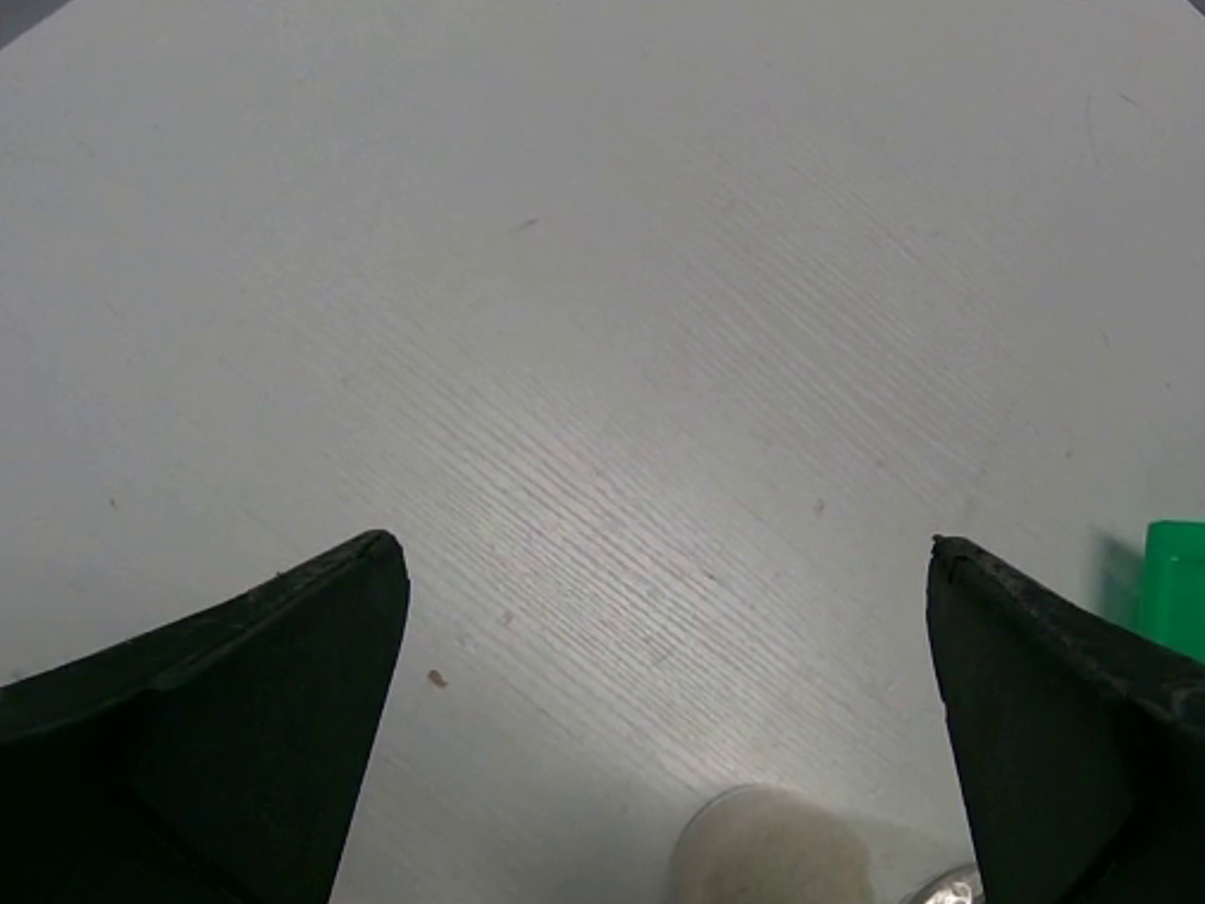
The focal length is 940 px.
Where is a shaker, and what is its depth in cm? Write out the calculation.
Position in the image: (774, 902)
Edge pixels: (666, 892), (874, 892)
Size in pixels = 874 - 666 = 208 px
True size ≈ 7.1 cm
Distance from the camera = focal length × true size / size in pixels = 940 × 7.1 / 208 = 32.1 cm
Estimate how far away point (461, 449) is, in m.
0.329
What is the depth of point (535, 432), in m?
0.338
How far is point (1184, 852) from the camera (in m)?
0.070
